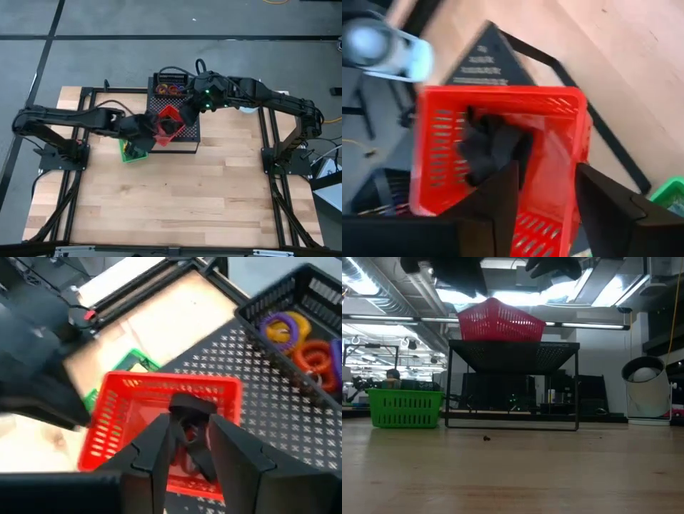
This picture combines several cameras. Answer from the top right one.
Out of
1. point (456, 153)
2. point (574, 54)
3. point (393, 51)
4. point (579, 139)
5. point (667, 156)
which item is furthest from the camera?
point (393, 51)

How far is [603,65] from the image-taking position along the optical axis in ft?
1.04

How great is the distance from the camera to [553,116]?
17.8 centimetres

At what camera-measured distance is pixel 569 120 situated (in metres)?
0.17

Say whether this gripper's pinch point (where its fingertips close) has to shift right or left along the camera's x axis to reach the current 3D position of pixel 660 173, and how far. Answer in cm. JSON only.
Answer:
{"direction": "right", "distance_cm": 16.4}

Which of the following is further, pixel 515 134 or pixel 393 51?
pixel 393 51

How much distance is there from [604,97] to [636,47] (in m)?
0.07

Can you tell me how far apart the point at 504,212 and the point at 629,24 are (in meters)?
0.32

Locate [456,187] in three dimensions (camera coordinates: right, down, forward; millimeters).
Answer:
(-50, 53, 208)

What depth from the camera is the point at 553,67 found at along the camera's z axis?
0.36 metres

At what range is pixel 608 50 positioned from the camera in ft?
1.03

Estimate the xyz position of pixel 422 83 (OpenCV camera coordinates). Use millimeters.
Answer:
(-219, -110, 571)

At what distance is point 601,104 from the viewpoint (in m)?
0.32

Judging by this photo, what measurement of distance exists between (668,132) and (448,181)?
256 mm

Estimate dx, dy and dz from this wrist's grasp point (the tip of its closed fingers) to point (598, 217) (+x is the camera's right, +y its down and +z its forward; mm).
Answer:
(14, 11, -31)

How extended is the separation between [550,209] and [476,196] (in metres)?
0.13

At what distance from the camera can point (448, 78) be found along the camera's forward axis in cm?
26.5

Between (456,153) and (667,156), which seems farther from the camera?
(667,156)

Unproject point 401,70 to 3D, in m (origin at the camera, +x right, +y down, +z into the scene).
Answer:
(-0.264, -0.137, 0.558)

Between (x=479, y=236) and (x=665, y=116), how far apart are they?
0.977 feet

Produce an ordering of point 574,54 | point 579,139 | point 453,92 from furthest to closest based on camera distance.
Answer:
point 574,54
point 453,92
point 579,139

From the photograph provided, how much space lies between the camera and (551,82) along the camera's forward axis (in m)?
0.36

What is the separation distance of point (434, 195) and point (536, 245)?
3.64 inches

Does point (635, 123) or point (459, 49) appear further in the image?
point (459, 49)

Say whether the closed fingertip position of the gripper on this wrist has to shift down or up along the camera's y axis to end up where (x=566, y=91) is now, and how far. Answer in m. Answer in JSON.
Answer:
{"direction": "up", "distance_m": 0.039}

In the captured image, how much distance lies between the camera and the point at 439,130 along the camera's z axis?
0.19 meters

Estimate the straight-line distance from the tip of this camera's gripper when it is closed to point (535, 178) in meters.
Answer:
0.08
